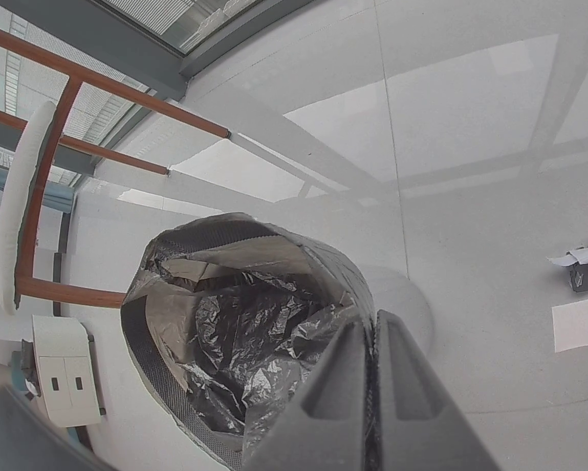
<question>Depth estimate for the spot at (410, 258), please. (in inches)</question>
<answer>13.7 in.</answer>
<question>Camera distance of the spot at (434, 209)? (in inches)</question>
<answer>12.9 in.</answer>
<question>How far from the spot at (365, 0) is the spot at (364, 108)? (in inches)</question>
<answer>11.2 in.</answer>
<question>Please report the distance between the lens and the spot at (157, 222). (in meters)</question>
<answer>0.823 m.</answer>
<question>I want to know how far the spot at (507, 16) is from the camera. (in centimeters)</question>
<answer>23.9 cm.</answer>
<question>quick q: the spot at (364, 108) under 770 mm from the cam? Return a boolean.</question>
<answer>True</answer>
